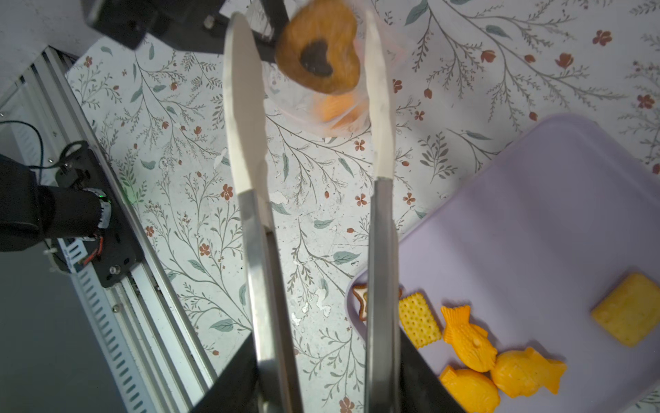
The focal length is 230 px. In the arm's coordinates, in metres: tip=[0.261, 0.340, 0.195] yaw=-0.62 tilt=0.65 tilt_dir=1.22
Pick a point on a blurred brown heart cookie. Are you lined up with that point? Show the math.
Blurred brown heart cookie: at (320, 54)
Going straight down, the gripper lands at: (328, 333)
Offset right in the picture ≈ -0.010 m
Offset up in the picture ≈ 0.140 m
Picture right, in the arm's axes = (cos(yaw), sin(yaw)) = (cos(-0.62), sin(-0.62)) = (0.814, -0.581)
Picture up, in the arm's axes = (-sin(yaw), cos(yaw)) = (0.581, 0.814)
Move = offset right · picture right + offset up · picture up = -0.010 · (0.814, -0.581) + 0.140 · (0.581, 0.814) = (0.073, 0.120) m
New position = tip + move = (0.261, 0.340) + (0.073, 0.120) = (0.334, 0.460) m
Length of the move = √(0.073² + 0.120²) = 0.140 m
Lined up (within 0.02 m)? 0.140 ≥ 0.02, so no
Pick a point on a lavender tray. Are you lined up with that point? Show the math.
Lavender tray: at (535, 214)
Going straight down, the gripper lands at: (328, 333)
Offset right in the picture ≈ 0.183 m
Offset up in the picture ≈ 0.062 m
Picture right, in the arm's axes = (cos(yaw), sin(yaw)) = (cos(-0.62), sin(-0.62)) = (0.814, -0.581)
Picture up, in the arm's axes = (-sin(yaw), cos(yaw)) = (0.581, 0.814)
Move = offset right · picture right + offset up · picture up = 0.183 · (0.814, -0.581) + 0.062 · (0.581, 0.814) = (0.185, -0.056) m
New position = tip + move = (0.261, 0.340) + (0.185, -0.056) = (0.446, 0.284) m
Length of the move = √(0.185² + (-0.056)²) = 0.193 m
Lined up (within 0.02 m)? 0.193 ≥ 0.02, so no
